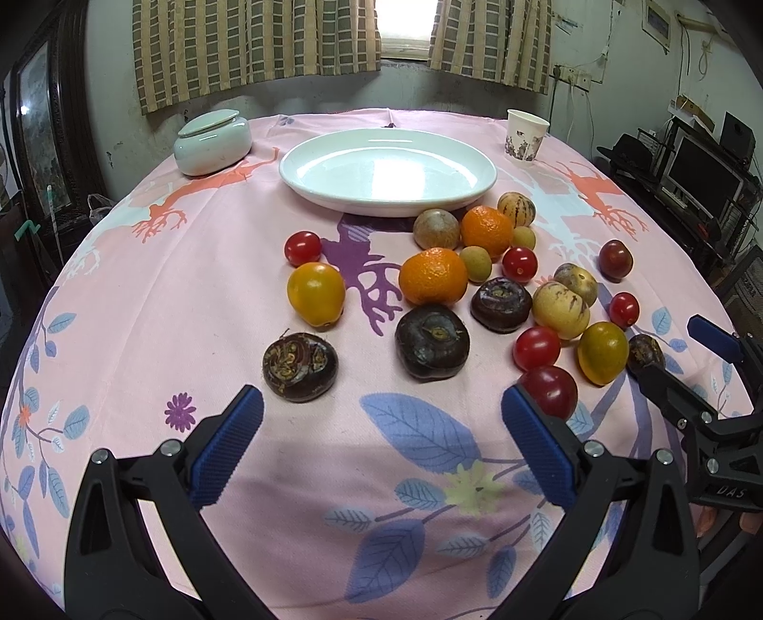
Counting the white jar and the dark chestnut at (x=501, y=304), how many lie further left in the image than the dark chestnut: one or none?
Options: none | one
one
If a fog effect that thickens with distance were added to this image, which of the white jar or the dark fruit at (x=430, y=336) would stay more clearly visible?
Options: the white jar | the dark fruit
the dark fruit
In a mirror-image copy of this photo, is the white jar to the left or right of the dark fruit at (x=430, y=336)?
Options: left | right
right
Is it false that the dark chestnut sits right of the photo's centre?
Options: no | yes
no
When a scanner sweeps this picture from top to bottom, does it reach the dark chestnut earlier than the white jar?
Options: no | yes
no
With col = int(2 * x / width), which index would the paper cup get, column 1 or column 0?
Options: column 0 | column 1
column 1
